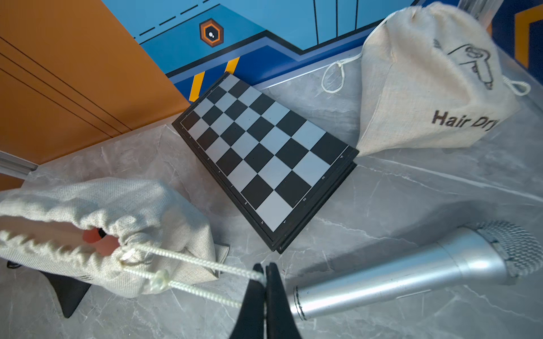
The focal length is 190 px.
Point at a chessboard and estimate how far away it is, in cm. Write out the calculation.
Pixel: (276, 161)
Endpoints: (224, 191), (292, 111)
Span in the image = √((292 - 224)² + (191 - 111)²) = 105 px
Real span ≈ 15.7 cm
Distance = focal length × real span / span in the image = 190 × 15.7 / 105 = 28.4 cm
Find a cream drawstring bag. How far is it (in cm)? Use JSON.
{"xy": [63, 214], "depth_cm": 14.9}
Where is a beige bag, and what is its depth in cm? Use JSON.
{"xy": [436, 95], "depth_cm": 20.7}
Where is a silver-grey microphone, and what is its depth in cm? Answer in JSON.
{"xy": [491, 252], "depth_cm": 16.0}
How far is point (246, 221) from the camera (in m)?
0.291
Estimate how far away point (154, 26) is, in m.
0.337
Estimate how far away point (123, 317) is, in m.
0.288
